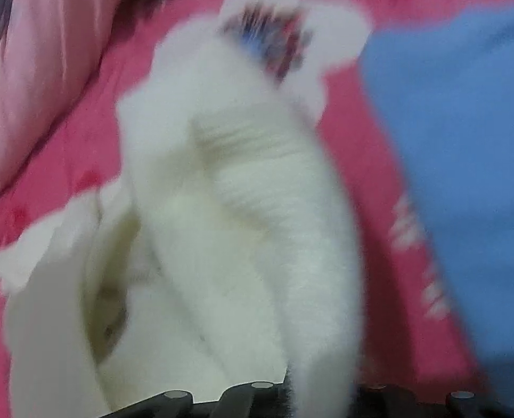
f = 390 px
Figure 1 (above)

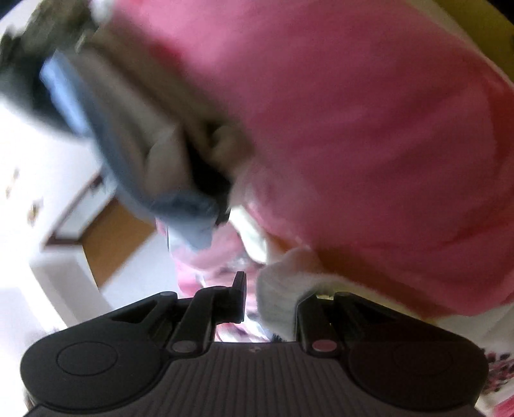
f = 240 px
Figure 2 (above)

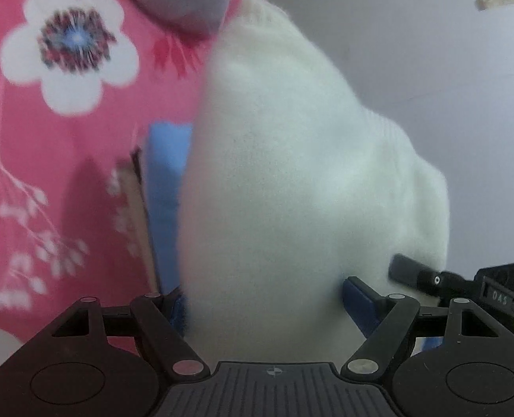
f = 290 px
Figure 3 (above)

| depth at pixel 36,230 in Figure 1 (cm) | 43.0 |
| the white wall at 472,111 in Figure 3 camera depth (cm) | 102.7 |
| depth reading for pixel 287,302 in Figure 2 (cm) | 9.1 |
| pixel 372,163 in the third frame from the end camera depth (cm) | 29.1 |
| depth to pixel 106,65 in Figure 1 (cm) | 49.9 |
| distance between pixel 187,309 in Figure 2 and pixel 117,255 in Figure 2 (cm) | 321.9 |
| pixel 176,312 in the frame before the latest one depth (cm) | 8.1 |
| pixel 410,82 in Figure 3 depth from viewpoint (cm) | 120.2 |
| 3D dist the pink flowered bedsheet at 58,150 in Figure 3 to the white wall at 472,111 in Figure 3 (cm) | 147.1 |
